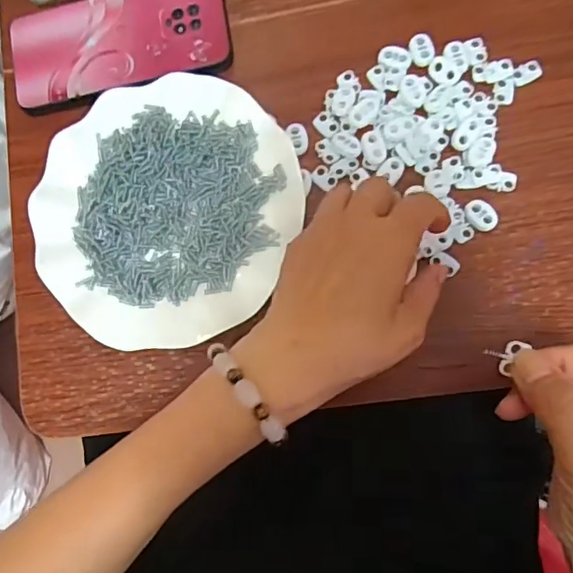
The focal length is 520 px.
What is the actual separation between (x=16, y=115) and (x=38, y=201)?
9.0 centimetres

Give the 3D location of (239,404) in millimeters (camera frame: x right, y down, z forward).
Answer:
(-23, 56, 239)

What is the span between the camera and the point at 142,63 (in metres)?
0.402

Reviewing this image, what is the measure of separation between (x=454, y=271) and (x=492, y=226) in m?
0.037

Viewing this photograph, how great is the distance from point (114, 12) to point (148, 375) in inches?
10.71

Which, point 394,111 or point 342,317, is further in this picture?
point 394,111

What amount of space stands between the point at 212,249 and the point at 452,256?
0.161 metres

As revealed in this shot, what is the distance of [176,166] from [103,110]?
67mm

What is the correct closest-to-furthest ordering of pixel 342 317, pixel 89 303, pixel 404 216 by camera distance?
pixel 342 317 < pixel 404 216 < pixel 89 303

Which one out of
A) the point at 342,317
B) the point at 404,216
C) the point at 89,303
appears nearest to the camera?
the point at 342,317

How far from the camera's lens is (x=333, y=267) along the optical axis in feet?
0.849

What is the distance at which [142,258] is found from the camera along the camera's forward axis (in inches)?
14.50

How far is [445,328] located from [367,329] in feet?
0.406

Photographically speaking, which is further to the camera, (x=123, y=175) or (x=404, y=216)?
(x=123, y=175)

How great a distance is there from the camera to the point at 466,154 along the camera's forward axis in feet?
1.221

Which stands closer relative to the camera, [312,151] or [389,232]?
[389,232]

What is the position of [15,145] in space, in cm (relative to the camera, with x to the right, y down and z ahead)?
(-21.0, -10.6, 40.8)

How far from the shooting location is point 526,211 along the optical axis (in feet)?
1.205

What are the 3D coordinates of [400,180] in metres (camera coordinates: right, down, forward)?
(0.076, -0.070, 0.379)

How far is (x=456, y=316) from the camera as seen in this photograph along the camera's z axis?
1.172 ft

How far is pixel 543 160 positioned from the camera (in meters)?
0.379

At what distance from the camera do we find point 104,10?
16.31 inches

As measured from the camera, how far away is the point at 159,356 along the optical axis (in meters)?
0.359
